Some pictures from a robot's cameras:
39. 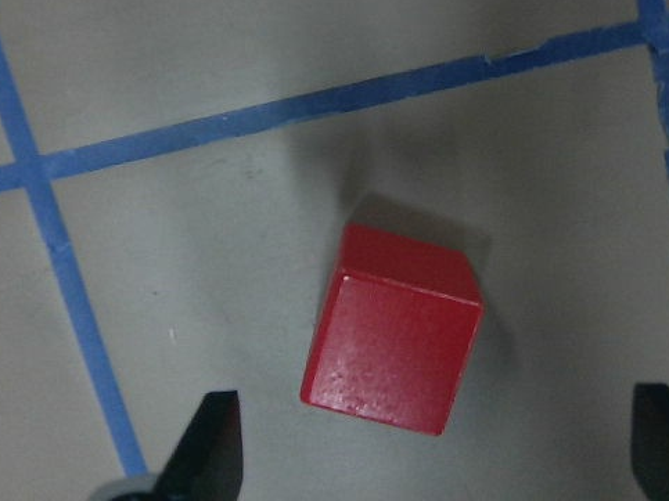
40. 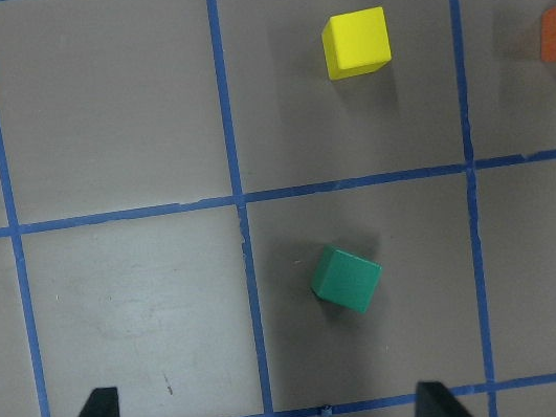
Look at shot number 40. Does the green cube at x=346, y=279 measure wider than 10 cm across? no
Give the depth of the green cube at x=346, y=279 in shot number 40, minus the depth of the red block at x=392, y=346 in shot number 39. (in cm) 25.4
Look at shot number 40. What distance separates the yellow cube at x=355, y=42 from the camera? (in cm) 44.6
